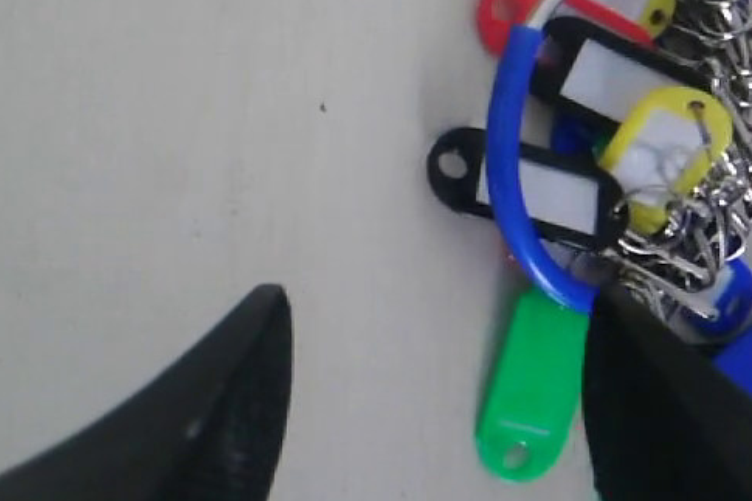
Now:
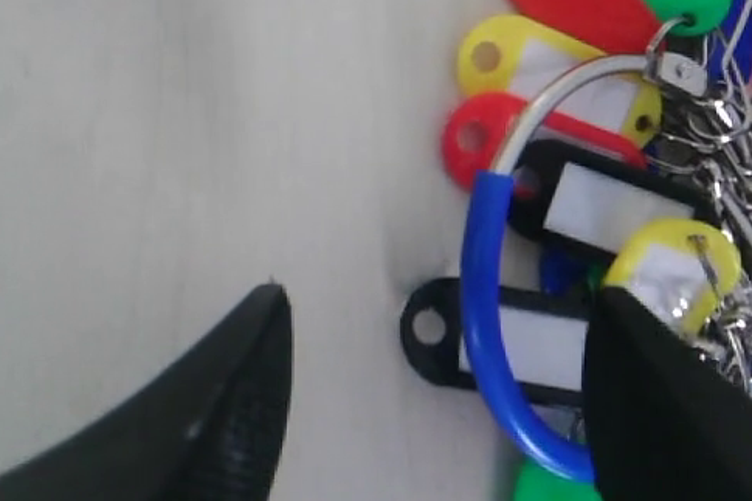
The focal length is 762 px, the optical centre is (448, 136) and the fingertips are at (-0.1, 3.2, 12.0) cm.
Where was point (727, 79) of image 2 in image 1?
out of view
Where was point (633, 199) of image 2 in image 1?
[642, 76]
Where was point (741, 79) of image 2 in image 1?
out of view
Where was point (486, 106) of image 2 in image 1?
out of view
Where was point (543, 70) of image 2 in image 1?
out of view
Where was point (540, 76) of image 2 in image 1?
out of view
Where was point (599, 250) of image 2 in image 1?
[607, 119]
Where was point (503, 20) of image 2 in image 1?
out of view
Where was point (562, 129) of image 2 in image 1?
[585, 11]
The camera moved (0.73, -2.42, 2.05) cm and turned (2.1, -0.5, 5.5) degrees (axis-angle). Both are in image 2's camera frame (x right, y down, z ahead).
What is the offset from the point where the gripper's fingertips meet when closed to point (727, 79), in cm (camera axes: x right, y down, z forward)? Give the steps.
In image 1: out of view, so can't triangulate
Depth: about 16.7 cm
Right of the camera = (x - centre x) * depth / focal length = (727 - 448) * 16.7 / 762 = 6.1 cm
Down from the camera = (y - centre y) * depth / focal length = (79 - 136) * 16.7 / 762 = -1.2 cm
Offset = (right, down, depth) - fingertips = (6.1, -1.2, 16.7) - (-0.1, 3.2, 12.0) = (6.2, -4.4, 4.7) cm
Would the fingertips close on that exact spot? no
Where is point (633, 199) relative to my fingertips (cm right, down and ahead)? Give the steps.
In image 1: (642, 76)
Lens distortion: small
Without the rotation = (642, 76) rotated by (-2.1, 0.5, -5.5) degrees = (643, 85)
Disparity in y = 85 - 199 = -114 px
Pixels from centre = 85 - 136 = -51 px
Depth = (focal length * move down - pixels from centre * move ahead) / disparity = (762 * (-2.42) - (-51) * 2.05) / (-114) = (-1844.04 - (-104.55)) / (-114) = -1739.49 / (-114) = 15.3 cm
Right of the camera = (x - centre x) * depth / focal length = (633 - 448) * 15.3 / 762 = 3.7 cm
Down from the camera = (y - centre y) * depth / focal length = (199 - 136) * 15.3 / 762 = 1.3 cm
Offset = (right, down, depth) - fingertips = (3.7, 1.3, 15.3) - (-0.1, 3.2, 12.0) = (3.8, -1.9, 3.3) cm
Would the fingertips close on that exact spot? no
